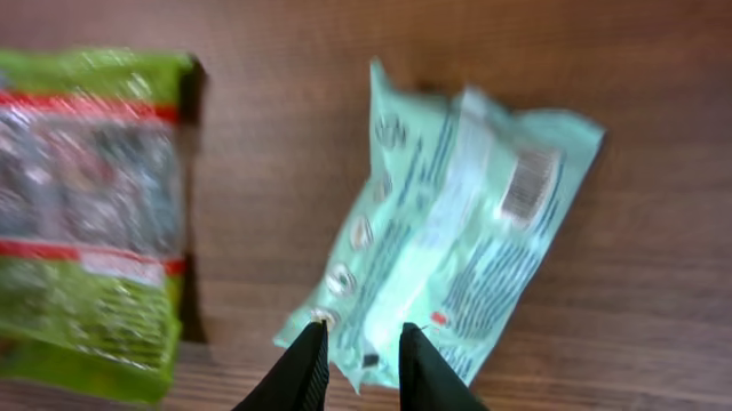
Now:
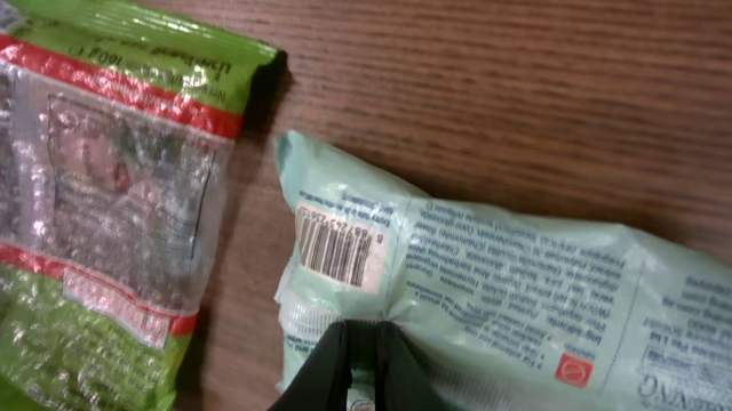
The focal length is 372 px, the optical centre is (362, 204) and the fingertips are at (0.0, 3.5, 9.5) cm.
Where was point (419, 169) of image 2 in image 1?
[312, 110]
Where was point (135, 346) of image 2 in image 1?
[143, 292]
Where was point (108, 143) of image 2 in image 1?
[91, 148]
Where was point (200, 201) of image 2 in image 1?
[165, 172]
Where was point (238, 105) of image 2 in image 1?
[173, 98]
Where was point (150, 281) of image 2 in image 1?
[143, 240]
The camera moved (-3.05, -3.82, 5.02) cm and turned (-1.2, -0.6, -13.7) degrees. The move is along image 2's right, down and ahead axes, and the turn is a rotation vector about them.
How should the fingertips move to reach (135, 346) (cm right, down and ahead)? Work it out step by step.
Match in image 1: (143, 292)
Lens distortion: small
With the camera's turn undone = (143, 292) rotated by (1.2, 0.6, 13.7) degrees = (135, 230)
Shift in y = 230 - 346 = -116 px
Pixels from centre = 230 - 204 = 26 px
Depth = (focal length * move down - pixels from centre * move ahead) / shift = (372 * (-3.82) - 26 * 5.02) / (-116) = (-1421.04 - 130.52) / (-116) = -1551.56 / (-116) = 13.4 cm
Right of the camera = (x - centre x) * depth / focal length = (135 - 362) * 13.4 / 372 = -8.2 cm
Down from the camera = (y - centre y) * depth / focal length = (346 - 204) * 13.4 / 372 = 5.1 cm
Offset = (right, down, depth) - fingertips = (-8.2, 5.1, 13.4) - (0.0, 3.5, 9.5) = (-8.2, 1.6, 3.9) cm
Is that point where the fingertips would close? no
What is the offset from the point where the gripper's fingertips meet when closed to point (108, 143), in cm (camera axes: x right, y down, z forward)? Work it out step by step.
Match in image 1: (91, 148)
Lens distortion: small
With the camera's turn undone = (91, 148) rotated by (1.2, 0.6, 13.7) degrees = (117, 78)
Shift in y = 78 - 143 = -65 px
Pixels from centre = 78 - 204 = -126 px
Depth = (focal length * move down - pixels from centre * move ahead) / shift = (372 * (-3.82) - (-126) * 5.02) / (-65) = (-1421.04 - (-632.52)) / (-65) = -788.52 / (-65) = 12.1 cm
Right of the camera = (x - centre x) * depth / focal length = (108 - 362) * 12.1 / 372 = -8.3 cm
Down from the camera = (y - centre y) * depth / focal length = (143 - 204) * 12.1 / 372 = -2.0 cm
Offset = (right, down, depth) - fingertips = (-8.3, -2.0, 12.1) - (0.0, 3.5, 9.5) = (-8.3, -5.5, 2.6) cm
Is that point where the fingertips would close? no
